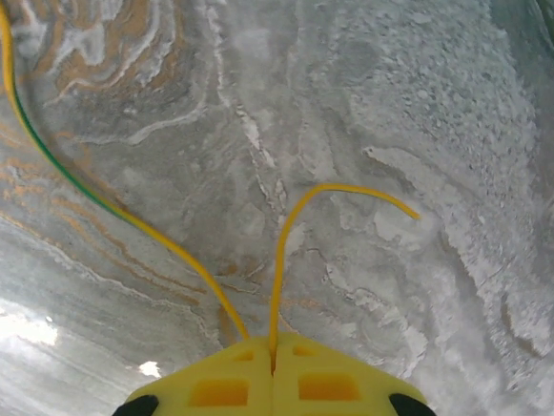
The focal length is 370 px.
Q1. Compute the norm of the vector from the spot at [84, 77] to the spot at [73, 133]. Use cm. Leave out the unit.
A1. 1.2

Q2. what depth is the spot at [73, 133] at
Use cm. Leave out the unit.
A2. 8.3

Q3. What depth does the camera see the spot at [84, 77] at (cm)? Leave out the unit.
A3. 8.1

Q4. please estimate depth for the spot at [58, 304]
Use cm. Leave out the unit.
A4. 8.8

Q5. camera to the spot at [258, 255] distance pls
Use cm. Leave out the unit.
A5. 10.3

Q6. Distance of the spot at [530, 151] from the lens (cm)? Leave out the unit.
A6. 12.8

Q7. Compute the depth of the spot at [253, 310] in camera coordinates. Use cm. Leave out the unit.
A7. 10.5

